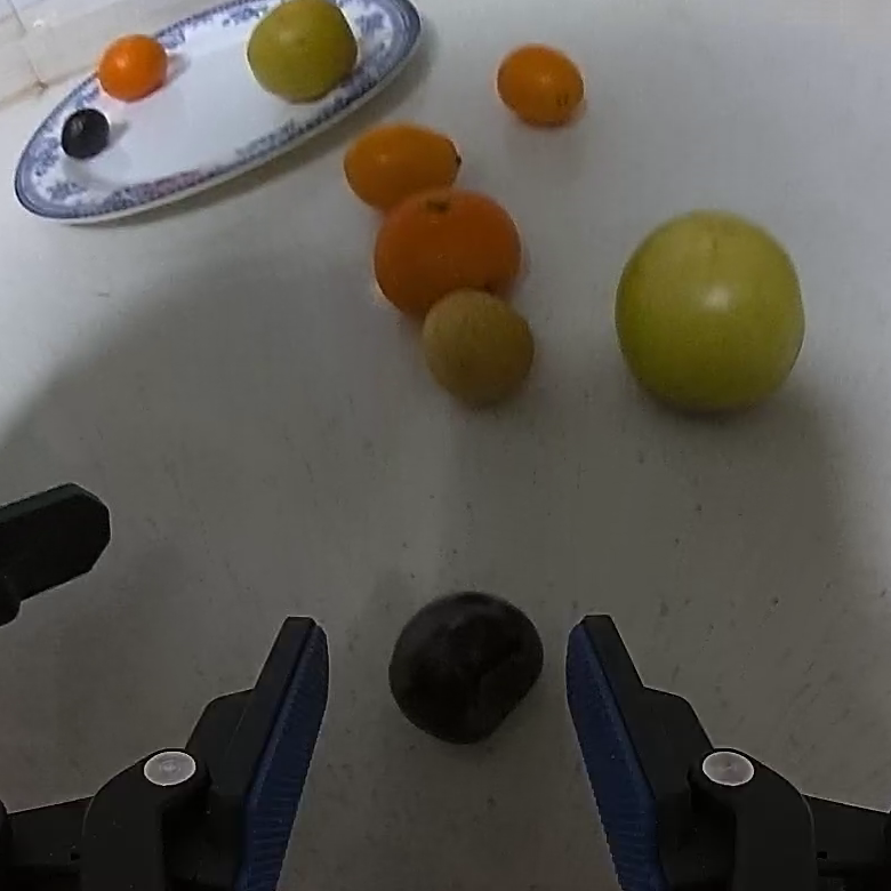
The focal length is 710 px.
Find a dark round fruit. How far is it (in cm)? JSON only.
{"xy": [465, 657], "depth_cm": 12.6}
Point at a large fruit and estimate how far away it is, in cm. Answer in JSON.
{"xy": [706, 300], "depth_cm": 14.6}
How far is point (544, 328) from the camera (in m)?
0.20
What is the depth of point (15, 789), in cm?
14.4
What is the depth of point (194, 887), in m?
0.06
